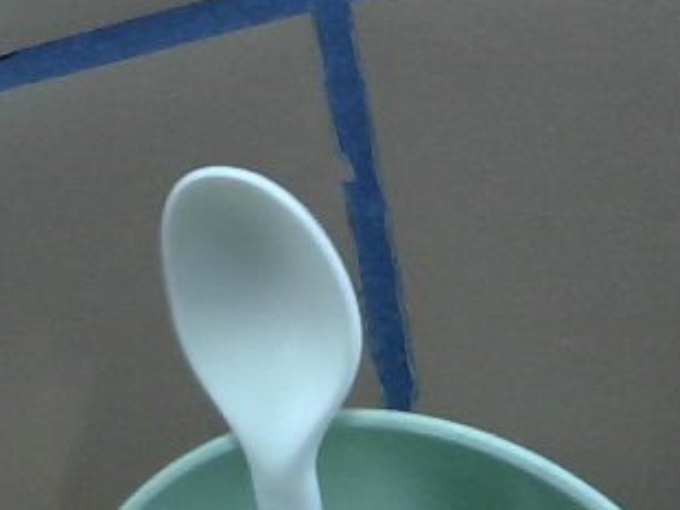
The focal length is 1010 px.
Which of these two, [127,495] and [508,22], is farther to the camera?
[127,495]

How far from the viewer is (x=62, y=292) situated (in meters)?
0.259

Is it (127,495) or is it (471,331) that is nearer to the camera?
(471,331)

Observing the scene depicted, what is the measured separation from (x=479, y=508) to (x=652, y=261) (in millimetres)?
64

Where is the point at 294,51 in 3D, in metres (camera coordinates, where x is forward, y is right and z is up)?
(0.241, -0.011, 0.049)

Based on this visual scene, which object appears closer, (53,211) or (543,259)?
(543,259)

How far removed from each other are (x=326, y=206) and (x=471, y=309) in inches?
1.61

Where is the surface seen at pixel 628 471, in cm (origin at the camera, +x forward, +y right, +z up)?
(22.3, 6.1, -4.6)

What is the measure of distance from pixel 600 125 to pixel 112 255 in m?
0.122

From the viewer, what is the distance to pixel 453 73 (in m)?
0.231

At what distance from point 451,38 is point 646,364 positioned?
83 mm

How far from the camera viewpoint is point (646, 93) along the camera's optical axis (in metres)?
0.219

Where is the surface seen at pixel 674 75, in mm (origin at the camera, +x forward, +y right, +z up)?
(218, 72, 39)

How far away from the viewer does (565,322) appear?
0.226m

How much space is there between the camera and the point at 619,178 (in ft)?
0.727

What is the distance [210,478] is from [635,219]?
0.342ft

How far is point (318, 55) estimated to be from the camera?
0.785ft

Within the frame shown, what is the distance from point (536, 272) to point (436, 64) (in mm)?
52

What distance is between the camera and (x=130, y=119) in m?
0.253

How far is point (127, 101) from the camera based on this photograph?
253 millimetres

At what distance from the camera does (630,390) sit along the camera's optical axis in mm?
222
